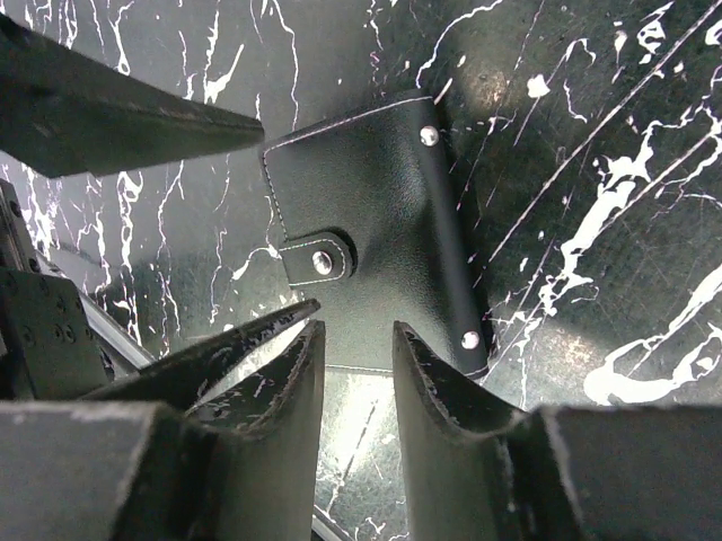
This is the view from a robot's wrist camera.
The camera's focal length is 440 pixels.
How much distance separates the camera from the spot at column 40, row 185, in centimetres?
35.6

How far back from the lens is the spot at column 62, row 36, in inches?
10.7

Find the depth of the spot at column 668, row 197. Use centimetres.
12.3

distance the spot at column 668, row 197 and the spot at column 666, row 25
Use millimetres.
45

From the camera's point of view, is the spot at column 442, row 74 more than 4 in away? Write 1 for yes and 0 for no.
1

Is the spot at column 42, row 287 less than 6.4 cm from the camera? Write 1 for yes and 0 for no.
0

